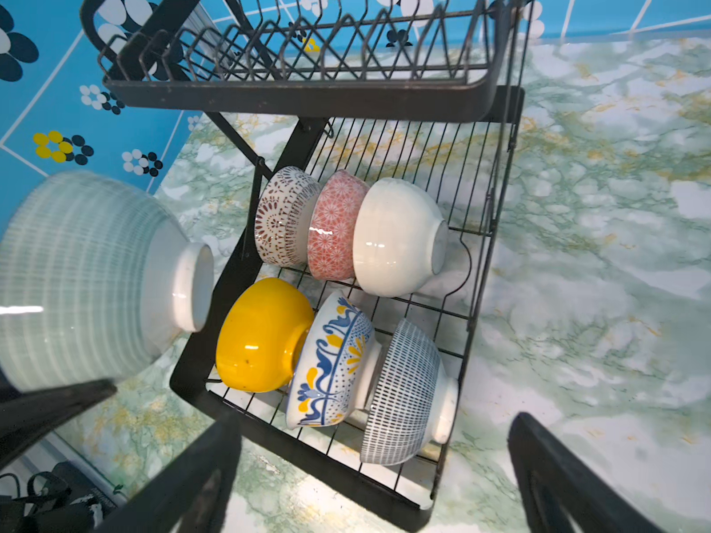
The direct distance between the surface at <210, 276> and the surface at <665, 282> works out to 41 centimeters.
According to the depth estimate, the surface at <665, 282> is 28 centimeters from the camera.
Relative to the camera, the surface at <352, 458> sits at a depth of 31 centimeters.
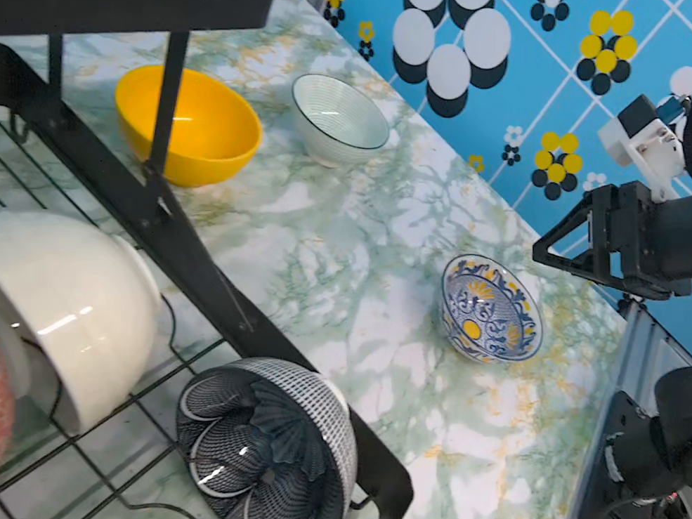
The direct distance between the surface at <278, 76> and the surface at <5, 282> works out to 48 centimeters.
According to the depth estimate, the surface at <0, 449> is 23 centimeters from the camera.
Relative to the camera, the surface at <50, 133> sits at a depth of 40 centimeters.
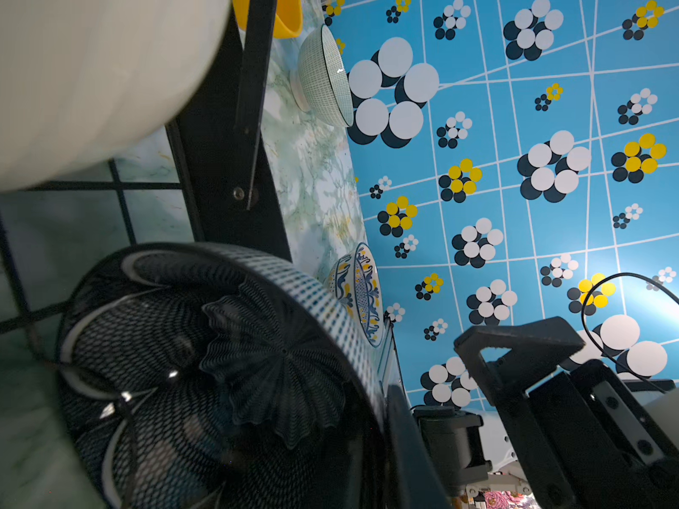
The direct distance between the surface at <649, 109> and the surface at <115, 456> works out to 85 centimeters.
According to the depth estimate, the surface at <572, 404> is 15 centimeters from the camera.
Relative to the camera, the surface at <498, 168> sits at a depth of 58 centimeters.
